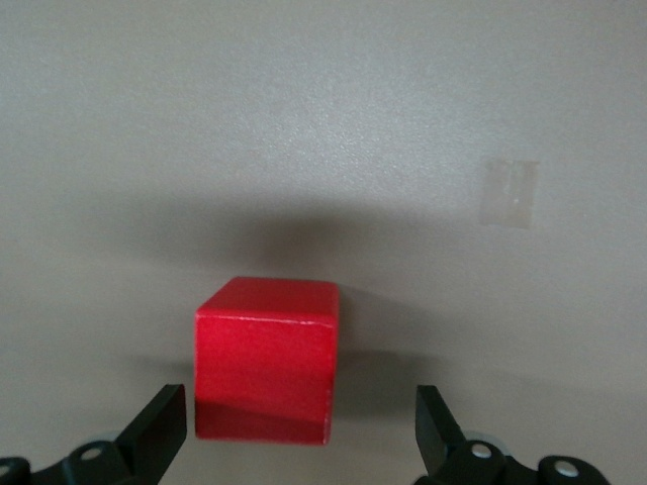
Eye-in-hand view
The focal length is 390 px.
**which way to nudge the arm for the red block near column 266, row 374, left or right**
left

